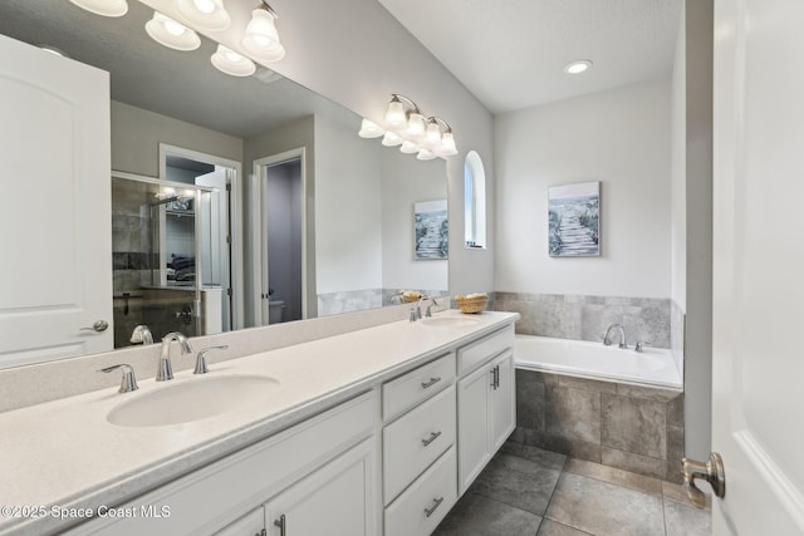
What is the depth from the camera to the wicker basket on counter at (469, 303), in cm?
244.3
